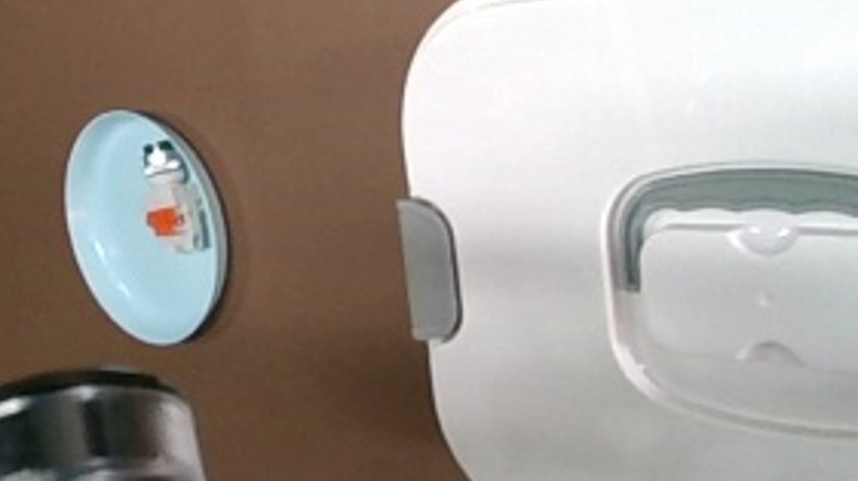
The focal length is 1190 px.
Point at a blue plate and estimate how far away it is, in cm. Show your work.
Pixel: (145, 222)
Endpoints: (123, 112), (169, 340)
Apparent size = sqrt((169 - 123)^2 + (340 - 112)^2) = 233 px
Physical size: about 18.0 cm
Distance = focal length * physical size / apparent size = 1190 * 18.0 / 233 = 91.9 cm
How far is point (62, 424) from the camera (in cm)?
15.0
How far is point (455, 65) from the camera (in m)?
0.492
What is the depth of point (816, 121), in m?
0.389
